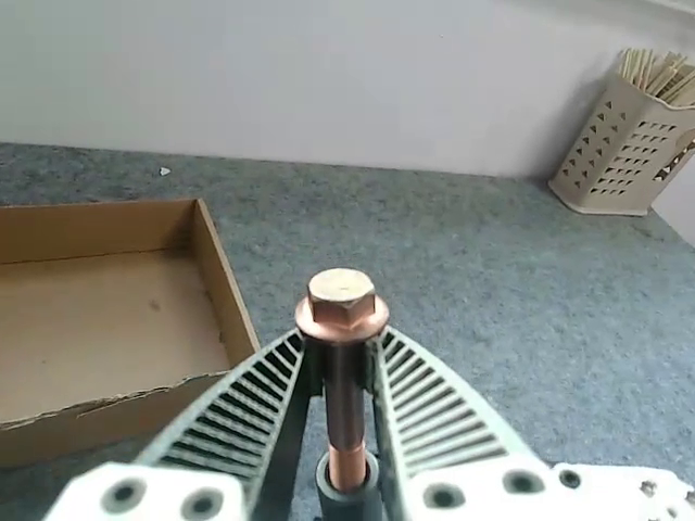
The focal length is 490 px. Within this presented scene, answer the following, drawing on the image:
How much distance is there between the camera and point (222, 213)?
1.453 feet

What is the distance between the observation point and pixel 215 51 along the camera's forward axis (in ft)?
1.40

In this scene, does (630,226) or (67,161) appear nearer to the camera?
(67,161)

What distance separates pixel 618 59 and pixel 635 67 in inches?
0.90

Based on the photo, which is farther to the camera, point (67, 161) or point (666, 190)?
point (666, 190)

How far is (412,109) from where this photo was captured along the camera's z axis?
1.746 feet

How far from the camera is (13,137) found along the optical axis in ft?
1.39

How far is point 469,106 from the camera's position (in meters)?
0.56

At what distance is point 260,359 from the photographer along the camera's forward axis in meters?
0.11

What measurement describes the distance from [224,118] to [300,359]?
0.41 m

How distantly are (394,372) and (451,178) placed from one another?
0.54 meters

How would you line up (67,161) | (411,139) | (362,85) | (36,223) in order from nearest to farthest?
1. (36,223)
2. (67,161)
3. (362,85)
4. (411,139)

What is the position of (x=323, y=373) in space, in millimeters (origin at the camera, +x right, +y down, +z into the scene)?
(-6, 28, 119)

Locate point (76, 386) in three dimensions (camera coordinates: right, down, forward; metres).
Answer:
(-0.160, 0.075, 0.289)

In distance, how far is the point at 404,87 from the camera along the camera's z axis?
0.51 metres

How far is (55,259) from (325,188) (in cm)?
26.2

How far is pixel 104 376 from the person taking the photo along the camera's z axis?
299 millimetres

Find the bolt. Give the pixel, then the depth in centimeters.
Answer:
[341,307], 11.0 centimeters
